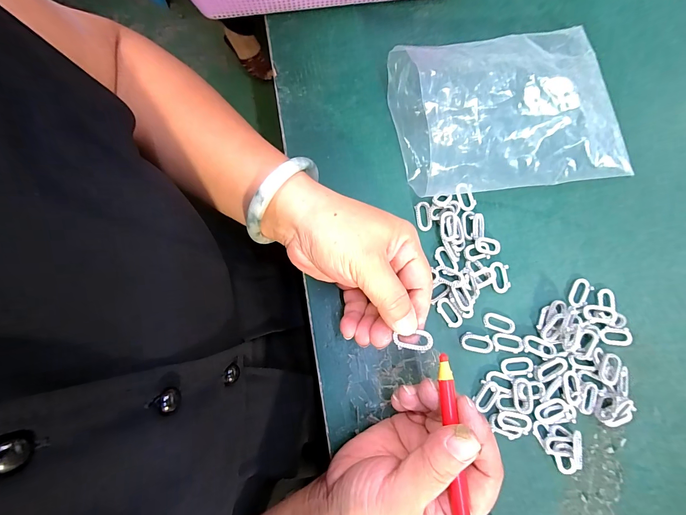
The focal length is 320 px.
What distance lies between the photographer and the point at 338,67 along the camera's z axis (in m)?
0.292

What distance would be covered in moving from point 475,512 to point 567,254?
20.7 centimetres

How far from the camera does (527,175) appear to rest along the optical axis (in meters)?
0.255

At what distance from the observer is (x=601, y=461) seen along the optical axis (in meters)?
0.237

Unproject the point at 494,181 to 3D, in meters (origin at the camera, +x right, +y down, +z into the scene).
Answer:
(0.122, -0.061, 0.255)

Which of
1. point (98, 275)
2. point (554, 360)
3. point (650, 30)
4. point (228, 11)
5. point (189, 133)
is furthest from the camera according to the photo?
point (650, 30)

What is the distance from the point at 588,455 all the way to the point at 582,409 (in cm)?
3.3

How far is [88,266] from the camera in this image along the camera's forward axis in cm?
12.2

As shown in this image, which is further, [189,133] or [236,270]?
[236,270]

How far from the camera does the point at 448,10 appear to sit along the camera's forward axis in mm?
307

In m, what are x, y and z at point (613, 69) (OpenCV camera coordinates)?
(0.254, -0.176, 0.298)

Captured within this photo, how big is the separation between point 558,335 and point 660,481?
0.125 meters

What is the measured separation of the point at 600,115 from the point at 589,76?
35mm

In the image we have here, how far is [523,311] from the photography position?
257mm

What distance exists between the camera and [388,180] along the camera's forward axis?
0.274 meters

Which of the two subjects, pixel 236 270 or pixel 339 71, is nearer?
pixel 236 270

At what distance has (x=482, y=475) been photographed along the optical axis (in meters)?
0.170

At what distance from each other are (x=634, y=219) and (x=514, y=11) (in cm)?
22.5

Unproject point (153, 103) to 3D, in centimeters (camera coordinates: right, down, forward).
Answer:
(-12.9, -10.5, 21.6)

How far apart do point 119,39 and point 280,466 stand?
1.111ft

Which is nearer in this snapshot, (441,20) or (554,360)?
(554,360)

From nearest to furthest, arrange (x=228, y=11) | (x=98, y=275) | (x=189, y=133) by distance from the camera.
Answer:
(x=98, y=275) → (x=189, y=133) → (x=228, y=11)

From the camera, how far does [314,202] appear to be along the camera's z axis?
0.194m
